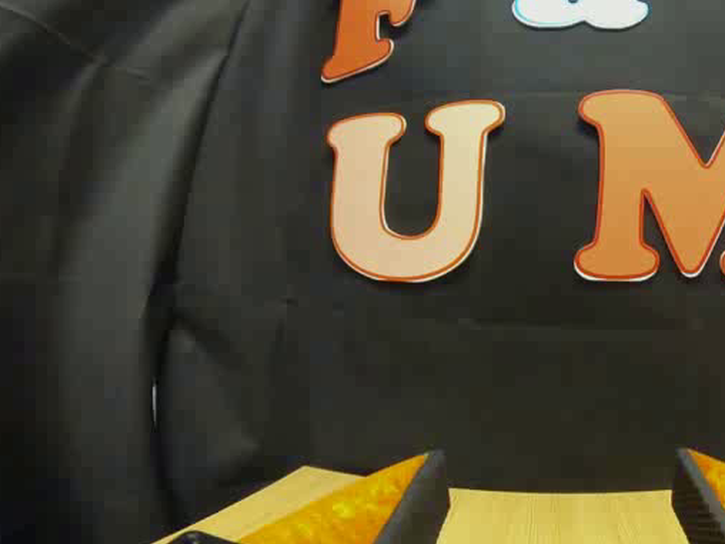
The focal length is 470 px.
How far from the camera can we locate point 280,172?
83.5cm

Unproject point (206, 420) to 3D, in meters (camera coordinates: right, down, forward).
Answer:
(-0.314, 0.290, 0.776)

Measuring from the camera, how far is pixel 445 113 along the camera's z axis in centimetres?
67.7

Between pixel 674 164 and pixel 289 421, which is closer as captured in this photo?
pixel 674 164

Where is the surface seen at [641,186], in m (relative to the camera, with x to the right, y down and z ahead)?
(0.376, -0.141, 0.533)

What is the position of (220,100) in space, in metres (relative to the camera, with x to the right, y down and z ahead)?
(-0.308, -0.355, 0.809)

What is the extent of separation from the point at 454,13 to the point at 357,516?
84.4 centimetres

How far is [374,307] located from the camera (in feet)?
2.330

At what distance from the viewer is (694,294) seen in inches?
19.79

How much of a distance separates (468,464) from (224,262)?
555mm

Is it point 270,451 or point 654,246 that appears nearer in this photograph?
point 654,246

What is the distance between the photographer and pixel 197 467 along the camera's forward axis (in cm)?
74.6

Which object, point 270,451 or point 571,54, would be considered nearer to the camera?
point 571,54

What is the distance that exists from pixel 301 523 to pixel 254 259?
0.750 m

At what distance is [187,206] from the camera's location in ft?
2.567

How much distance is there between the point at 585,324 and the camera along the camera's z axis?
572mm

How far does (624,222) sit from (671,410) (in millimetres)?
325

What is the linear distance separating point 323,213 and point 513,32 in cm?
46.3

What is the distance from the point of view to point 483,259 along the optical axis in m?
0.639

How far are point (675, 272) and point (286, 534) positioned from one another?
0.621 metres

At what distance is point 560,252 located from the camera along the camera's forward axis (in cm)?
59.2
